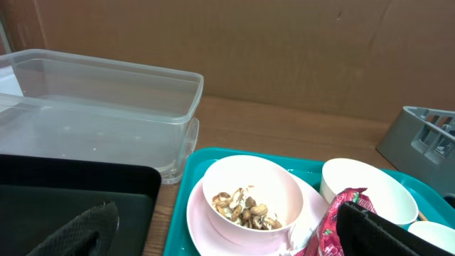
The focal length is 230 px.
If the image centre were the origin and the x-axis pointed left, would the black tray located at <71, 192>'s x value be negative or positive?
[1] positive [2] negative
1
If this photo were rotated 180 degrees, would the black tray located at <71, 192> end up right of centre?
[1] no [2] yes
2
